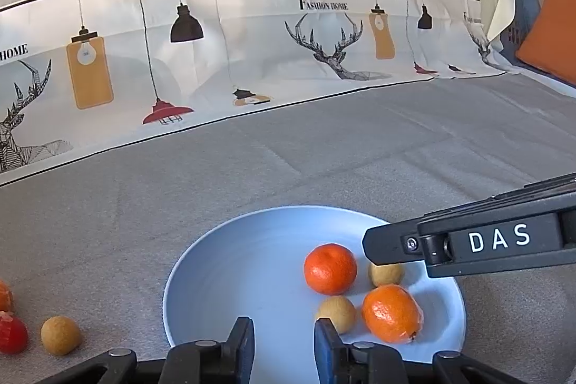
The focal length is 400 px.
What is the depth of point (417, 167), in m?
0.45
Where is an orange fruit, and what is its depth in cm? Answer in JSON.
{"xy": [330, 269], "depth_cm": 26.9}
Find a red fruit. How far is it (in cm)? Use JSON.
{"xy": [5, 331], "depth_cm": 21.2}
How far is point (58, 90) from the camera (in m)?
0.49
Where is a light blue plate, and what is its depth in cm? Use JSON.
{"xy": [245, 267], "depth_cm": 29.9}
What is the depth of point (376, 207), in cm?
38.1
